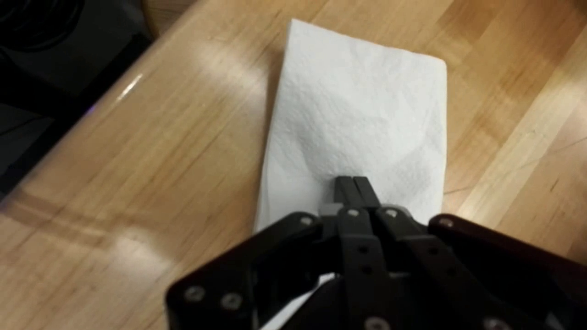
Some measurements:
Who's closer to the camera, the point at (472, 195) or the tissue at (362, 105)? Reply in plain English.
Depth-wise, of the point at (472, 195) and the tissue at (362, 105), the nearer is the tissue at (362, 105).
